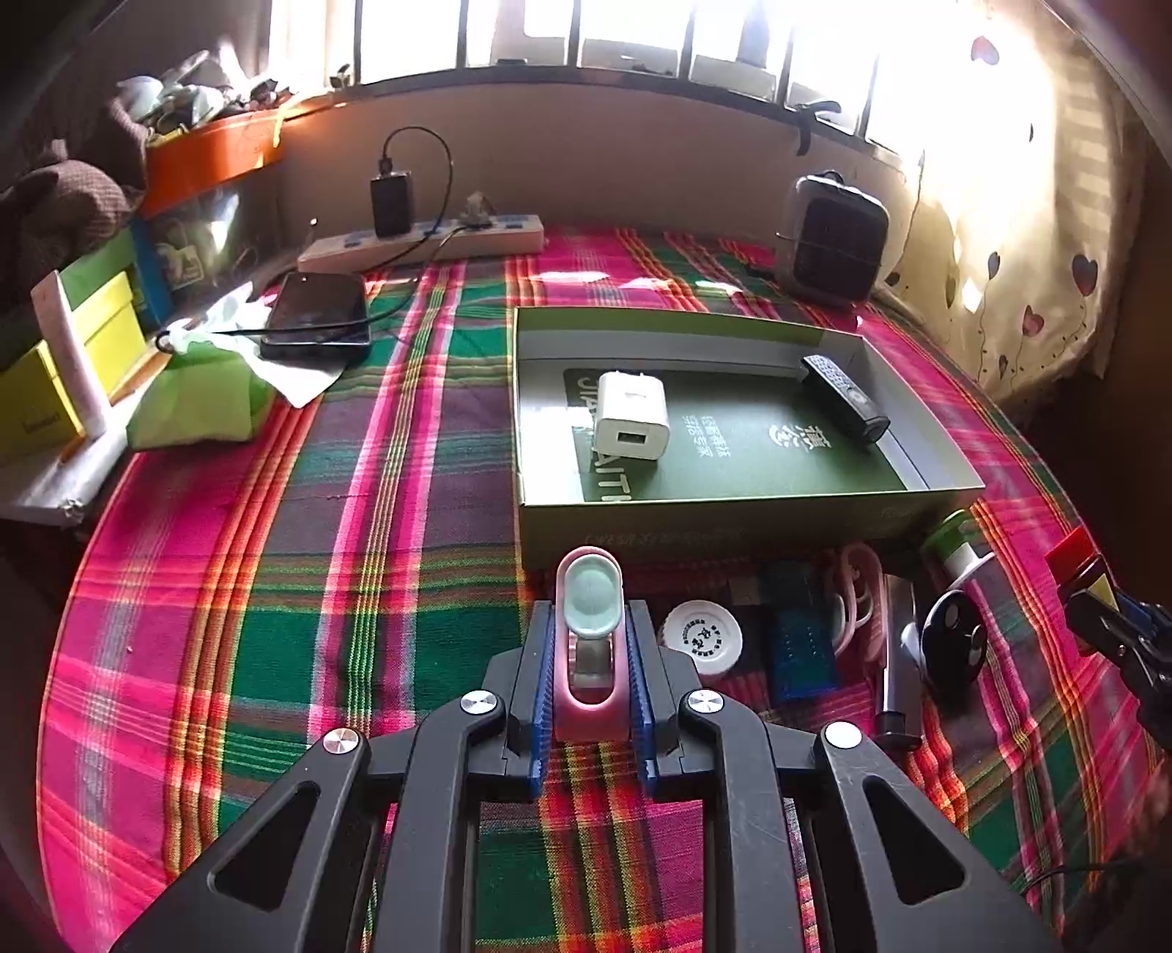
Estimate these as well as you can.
- the white charger, width
(in inches) Reply in plain English.
- Approximately 1.3 inches.
- Which has the larger distance to the camera, the pink clip at <604, 719> or the white charger? Reply in plain English.
- The white charger, by depth.
